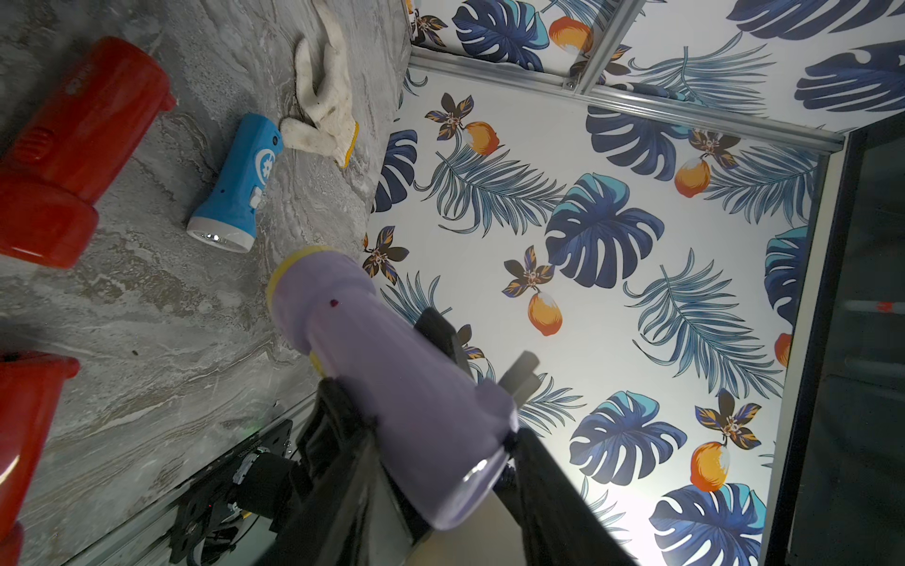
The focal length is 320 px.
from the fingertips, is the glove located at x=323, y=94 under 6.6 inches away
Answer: no
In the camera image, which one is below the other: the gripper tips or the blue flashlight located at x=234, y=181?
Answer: The gripper tips appear below the blue flashlight located at x=234, y=181 in the camera image.
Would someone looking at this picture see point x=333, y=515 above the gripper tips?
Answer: No.
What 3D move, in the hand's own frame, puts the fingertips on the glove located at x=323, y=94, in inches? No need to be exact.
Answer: Using the gripper's own axes, the move from the fingertips to the glove located at x=323, y=94 is 6 inches to the left, 4 inches up and 14 inches forward.
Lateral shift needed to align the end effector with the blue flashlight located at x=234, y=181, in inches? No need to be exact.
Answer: To line the gripper up with the blue flashlight located at x=234, y=181, it needs to move 7 inches to the left.
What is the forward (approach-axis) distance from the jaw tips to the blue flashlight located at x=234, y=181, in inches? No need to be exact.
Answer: The forward offset of the blue flashlight located at x=234, y=181 from the gripper's fingertips along the tool axis is 8 inches.
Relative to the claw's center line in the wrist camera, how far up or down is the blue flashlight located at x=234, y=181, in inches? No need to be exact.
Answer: The up/down offset of the blue flashlight located at x=234, y=181 from the tool axis, in the tool frame, is 1 inch up.
